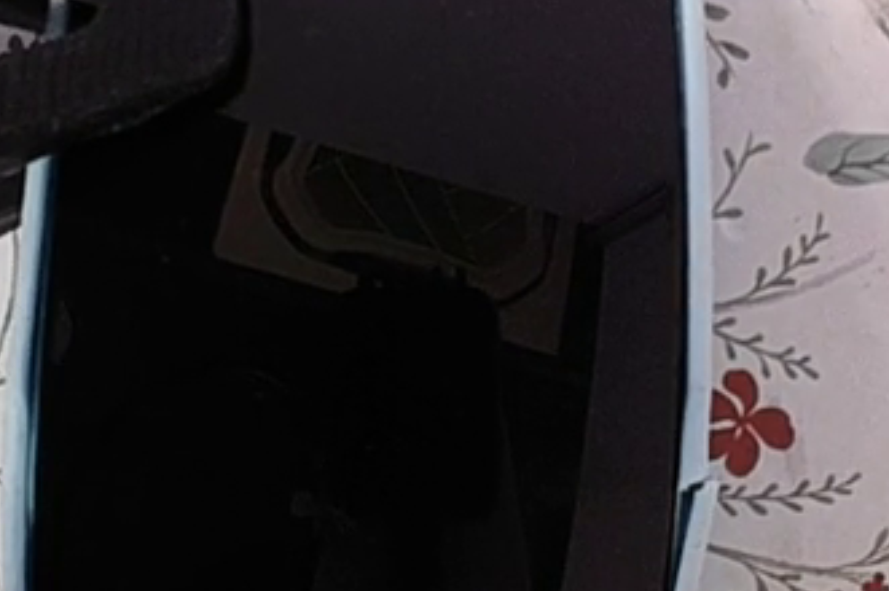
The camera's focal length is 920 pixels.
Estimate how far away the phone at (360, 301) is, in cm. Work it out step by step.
Real size ≈ 7.0 cm
Endpoints: (47, 295), (694, 309)
Size in the image = √((694 - 47)² + (309 - 295)²) = 647 px
Distance from the camera = focal length × real size / size in the image = 920 × 7.0 / 647 = 10.0 cm
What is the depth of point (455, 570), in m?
0.090
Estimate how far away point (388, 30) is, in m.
0.103
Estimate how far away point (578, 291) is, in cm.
9.5
